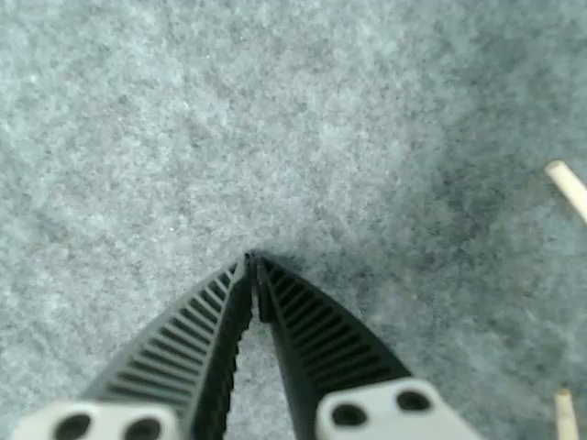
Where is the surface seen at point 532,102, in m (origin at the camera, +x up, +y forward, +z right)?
(0.032, 0.111, 0.064)

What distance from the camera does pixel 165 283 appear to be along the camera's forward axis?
0.403 feet

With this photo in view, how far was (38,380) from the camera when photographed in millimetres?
130

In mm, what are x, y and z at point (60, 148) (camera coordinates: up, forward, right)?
(20, 114, -63)

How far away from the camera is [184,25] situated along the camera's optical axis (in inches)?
4.19

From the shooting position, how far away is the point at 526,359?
12.8 cm

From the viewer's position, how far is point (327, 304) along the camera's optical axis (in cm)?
10.2

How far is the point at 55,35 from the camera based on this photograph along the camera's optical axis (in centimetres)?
10.7

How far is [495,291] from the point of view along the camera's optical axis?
0.123 meters

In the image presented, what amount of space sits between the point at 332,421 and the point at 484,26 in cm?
10.1

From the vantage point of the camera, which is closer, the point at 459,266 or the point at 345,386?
the point at 345,386

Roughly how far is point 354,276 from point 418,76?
0.190 feet

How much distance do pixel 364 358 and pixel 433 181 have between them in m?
0.056

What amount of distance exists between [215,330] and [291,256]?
0.115 feet

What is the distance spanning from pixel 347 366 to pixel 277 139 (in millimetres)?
61

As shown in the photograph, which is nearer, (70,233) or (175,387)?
(175,387)

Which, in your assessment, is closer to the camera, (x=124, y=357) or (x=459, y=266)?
(x=124, y=357)

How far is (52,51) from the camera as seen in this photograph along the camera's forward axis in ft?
0.354

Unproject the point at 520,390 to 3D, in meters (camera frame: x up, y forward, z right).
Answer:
(-0.053, 0.131, 0.072)

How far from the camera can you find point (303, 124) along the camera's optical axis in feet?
0.368

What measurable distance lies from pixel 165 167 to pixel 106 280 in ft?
0.126
